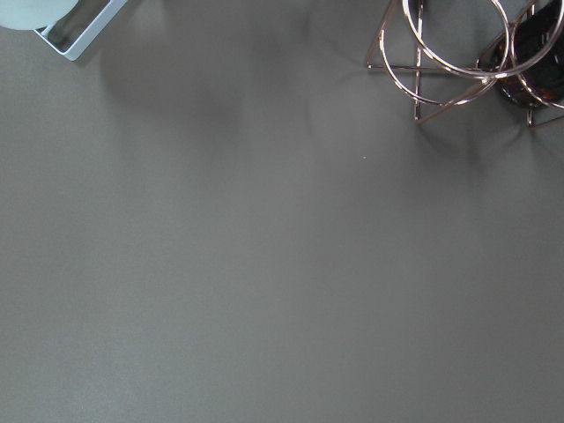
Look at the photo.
please estimate depth for the spot at column 259, row 123
Reply in plain English. 33.8 cm from the camera.
camera to the spot at column 327, row 256 distance pls
Reply in plain English. Somewhere near 34.0 cm.
Less than 20 cm from the camera: is that where the spot at column 77, row 265 is? no
How far is the spot at column 129, row 152 from where the picture was taken? Reply in plain English. 34.0 cm.
